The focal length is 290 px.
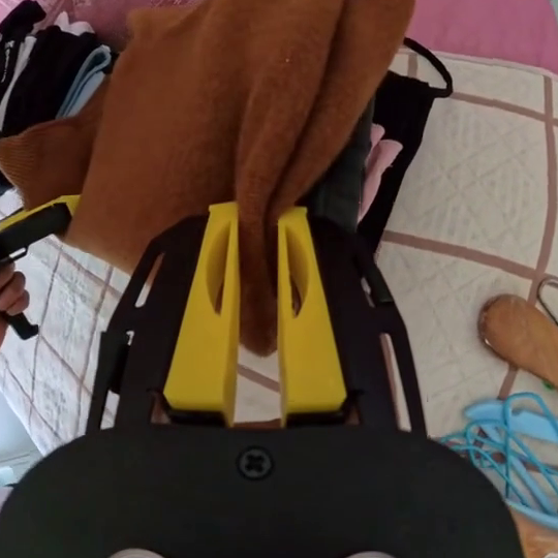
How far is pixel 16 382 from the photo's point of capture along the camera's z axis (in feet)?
1.495

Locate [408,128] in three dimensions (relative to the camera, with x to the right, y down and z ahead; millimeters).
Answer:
(106, -117, 197)

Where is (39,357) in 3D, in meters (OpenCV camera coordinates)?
(-0.451, 0.164, 0.423)

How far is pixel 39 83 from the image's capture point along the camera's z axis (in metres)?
0.182

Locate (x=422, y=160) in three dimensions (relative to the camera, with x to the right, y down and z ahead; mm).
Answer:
(137, -107, 238)

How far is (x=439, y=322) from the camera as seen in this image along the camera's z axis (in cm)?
22.6

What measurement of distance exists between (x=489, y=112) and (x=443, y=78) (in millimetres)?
60

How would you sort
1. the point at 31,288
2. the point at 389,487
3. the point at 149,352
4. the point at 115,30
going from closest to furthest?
the point at 389,487 → the point at 149,352 → the point at 115,30 → the point at 31,288

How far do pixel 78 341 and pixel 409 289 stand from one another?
456 mm

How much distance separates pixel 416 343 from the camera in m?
0.231

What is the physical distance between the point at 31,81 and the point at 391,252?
397 mm

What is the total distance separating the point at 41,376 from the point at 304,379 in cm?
59.9

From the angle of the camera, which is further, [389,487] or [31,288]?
[31,288]

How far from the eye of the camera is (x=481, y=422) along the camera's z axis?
199 mm

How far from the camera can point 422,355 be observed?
9.02 inches

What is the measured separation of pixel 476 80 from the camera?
0.704 ft

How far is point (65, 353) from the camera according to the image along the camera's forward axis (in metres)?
0.389

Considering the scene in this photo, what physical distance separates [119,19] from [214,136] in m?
0.360

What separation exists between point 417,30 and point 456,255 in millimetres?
267

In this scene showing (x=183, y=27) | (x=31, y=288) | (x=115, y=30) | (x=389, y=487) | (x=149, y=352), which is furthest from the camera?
(x=31, y=288)

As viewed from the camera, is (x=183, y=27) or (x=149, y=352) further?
(x=183, y=27)

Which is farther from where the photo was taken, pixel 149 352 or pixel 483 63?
pixel 483 63

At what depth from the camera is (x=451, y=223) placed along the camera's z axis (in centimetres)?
22.8
